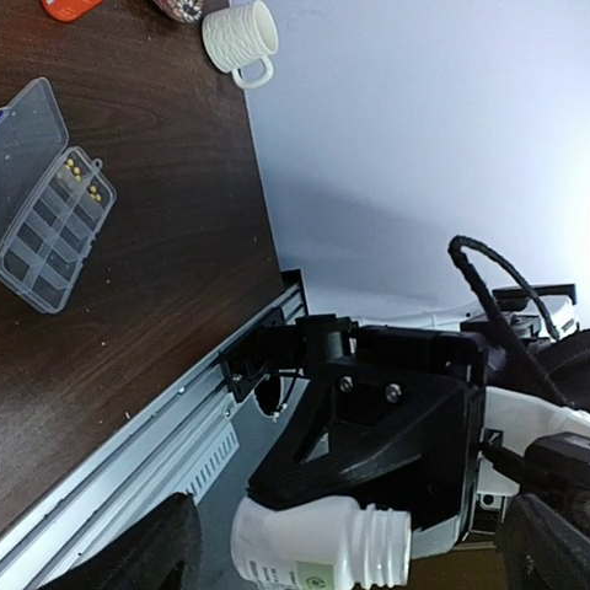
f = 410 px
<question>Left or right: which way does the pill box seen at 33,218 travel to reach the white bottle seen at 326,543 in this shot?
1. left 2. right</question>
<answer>2.</answer>
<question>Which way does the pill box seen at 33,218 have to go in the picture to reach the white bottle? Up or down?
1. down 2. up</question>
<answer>1.</answer>
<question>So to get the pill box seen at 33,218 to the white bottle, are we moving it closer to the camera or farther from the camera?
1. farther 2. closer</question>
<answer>2.</answer>
